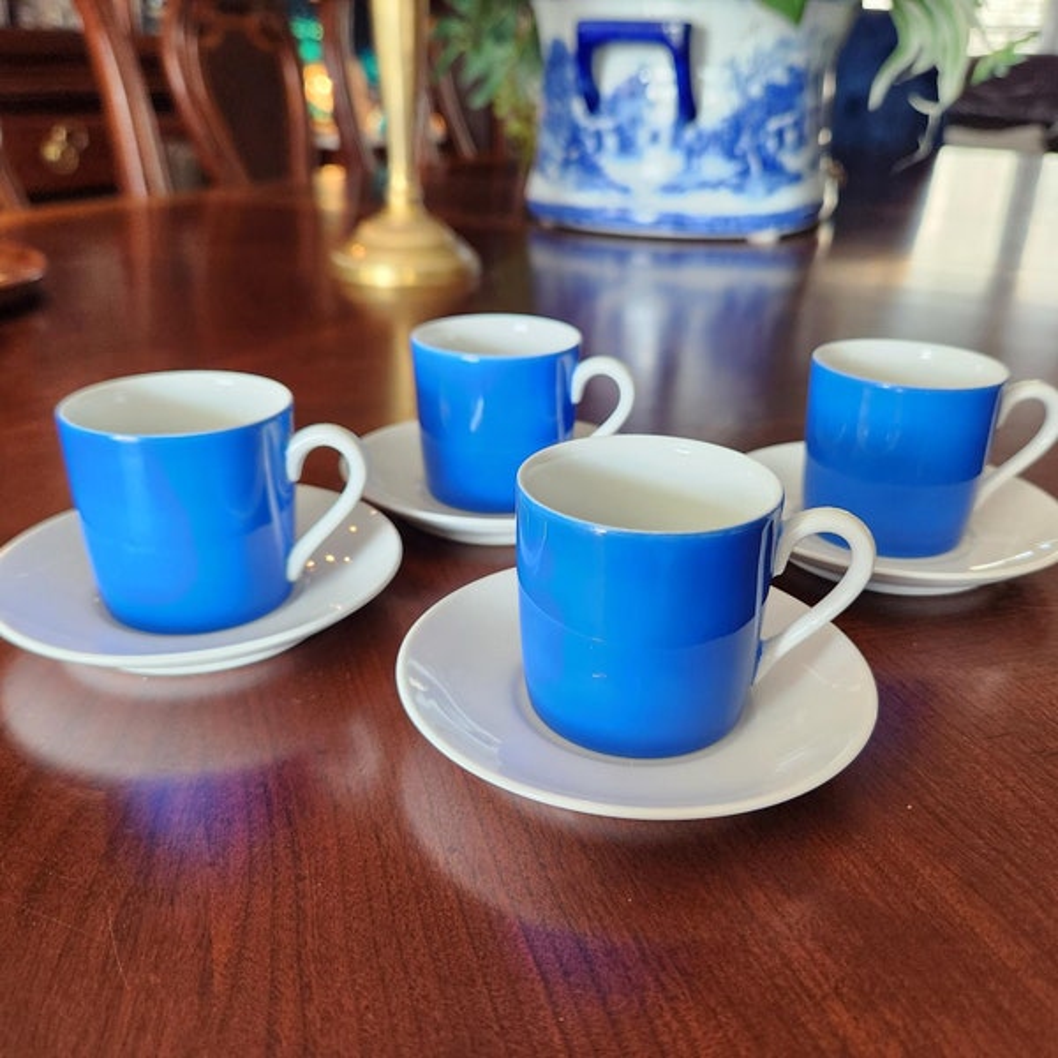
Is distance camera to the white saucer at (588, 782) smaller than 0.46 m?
Yep.
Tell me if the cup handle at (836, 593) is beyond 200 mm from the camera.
Yep.
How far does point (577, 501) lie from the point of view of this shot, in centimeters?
Point (577, 501) sits about 40.4 cm away.
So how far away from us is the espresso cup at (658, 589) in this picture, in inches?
Its depth is about 14.1 in.
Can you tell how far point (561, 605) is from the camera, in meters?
0.368 m from the camera.
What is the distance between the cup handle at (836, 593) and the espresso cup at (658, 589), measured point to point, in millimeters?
It's about 55 mm.
